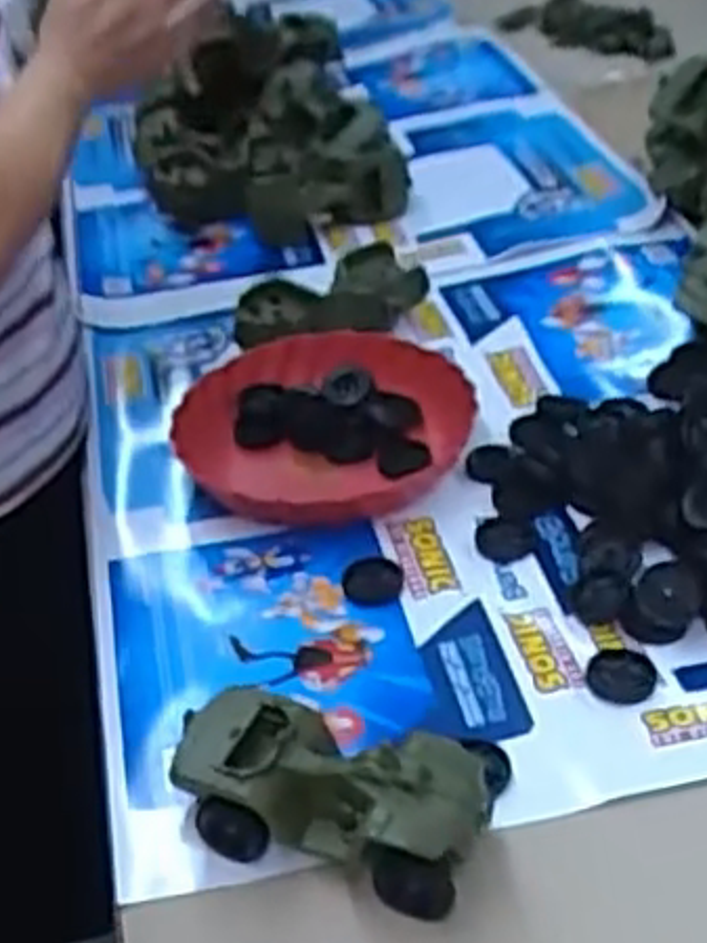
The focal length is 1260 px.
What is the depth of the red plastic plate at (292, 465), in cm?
105.2
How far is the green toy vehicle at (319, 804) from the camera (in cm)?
72.9
